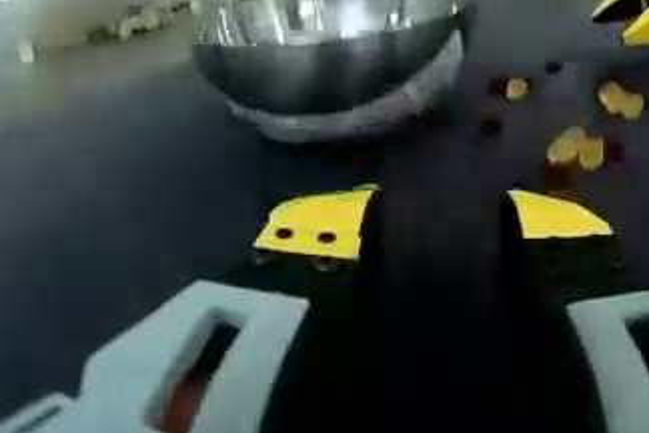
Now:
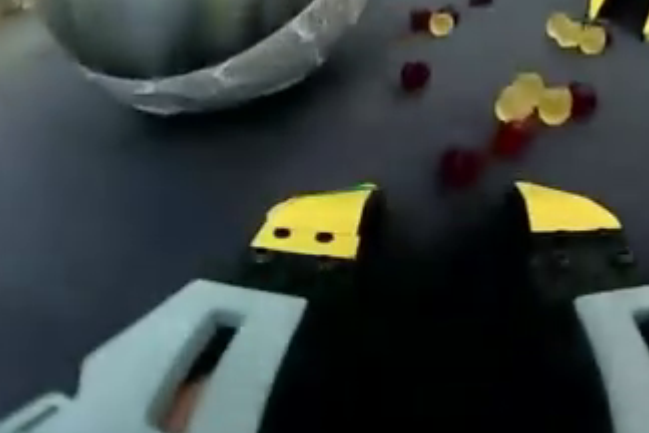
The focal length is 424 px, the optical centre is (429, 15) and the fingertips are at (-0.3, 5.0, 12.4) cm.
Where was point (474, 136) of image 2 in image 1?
[532, 176]
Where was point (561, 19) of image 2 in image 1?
[613, 86]
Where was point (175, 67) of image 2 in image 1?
[310, 110]
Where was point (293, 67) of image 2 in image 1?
[399, 115]
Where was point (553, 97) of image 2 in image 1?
[591, 145]
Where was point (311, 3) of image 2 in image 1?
[419, 73]
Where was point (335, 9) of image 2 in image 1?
[436, 77]
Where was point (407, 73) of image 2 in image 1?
[485, 123]
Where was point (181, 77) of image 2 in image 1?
[313, 117]
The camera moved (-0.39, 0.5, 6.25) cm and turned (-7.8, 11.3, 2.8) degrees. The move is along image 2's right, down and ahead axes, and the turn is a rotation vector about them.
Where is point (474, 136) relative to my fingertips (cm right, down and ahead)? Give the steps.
Same point in image 1: (532, 176)
Lens distortion: too large to triangulate
Estimated depth ≈ 15.8 cm
Right of the camera = (x - centre x) · depth / focal length = (474 - 429) · 15.8 / 424 = 1.7 cm
Down from the camera = (y - centre y) · depth / focal length = (136 - 15) · 15.8 / 424 = 4.5 cm
From the fingertips = (right, down, depth) - fingertips = (1.7, 4.5, 15.8) - (-0.3, 5.0, 12.4) = (2.0, -0.5, 3.4) cm
Would the fingertips close on that exact spot? no
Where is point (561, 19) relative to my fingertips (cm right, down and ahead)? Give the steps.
Same point in image 1: (613, 86)
Lens distortion: too large to triangulate
Estimated depth ≈ 24.1 cm
Right of the camera ≈ 7.8 cm
Down from the camera ≈ 0.2 cm
From the fingertips = (right, down, depth) - fingertips = (7.8, 0.2, 24.1) - (-0.3, 5.0, 12.4) = (8.1, -4.8, 11.7) cm
Would the fingertips close on that exact spot? no
